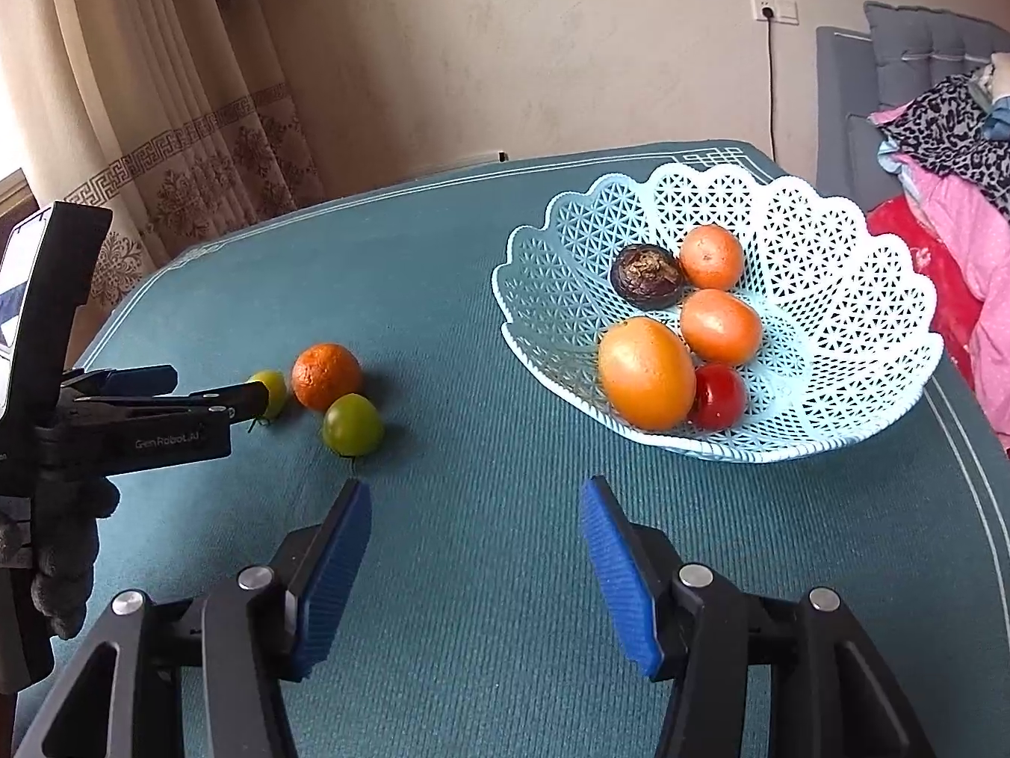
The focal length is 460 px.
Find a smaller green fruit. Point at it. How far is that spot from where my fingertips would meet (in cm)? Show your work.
Where the fingertips would meet: pixel (479, 496), depth ≈ 12.9 cm
Smaller green fruit: pixel (352, 430), depth ≈ 20.9 cm
Ahead = object depth - fingertip depth = 20.9 - 12.9 = 8.0 cm
Right of the fingertips ≈ -5.9 cm
Down from the fingertips ≈ -0.8 cm
Straight-line distance = √(ahead² + right² + down²) = √(8.0² + (-5.9)² + (-0.8)²) = 10.0 cm
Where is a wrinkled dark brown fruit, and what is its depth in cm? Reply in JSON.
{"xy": [643, 272], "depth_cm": 23.3}
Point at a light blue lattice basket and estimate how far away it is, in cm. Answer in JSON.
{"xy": [851, 353], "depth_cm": 17.0}
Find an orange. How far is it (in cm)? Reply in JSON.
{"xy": [643, 363], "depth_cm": 15.7}
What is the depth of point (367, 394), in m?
0.26
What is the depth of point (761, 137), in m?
1.18
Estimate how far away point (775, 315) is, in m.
0.22
